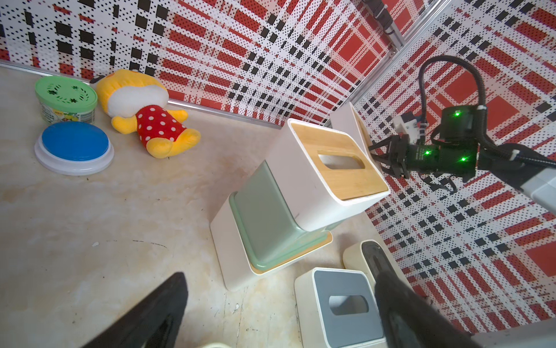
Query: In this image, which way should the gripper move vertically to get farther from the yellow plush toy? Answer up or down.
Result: Down
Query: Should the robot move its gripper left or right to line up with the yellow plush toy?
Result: Left
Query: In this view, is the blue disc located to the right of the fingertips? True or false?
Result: False
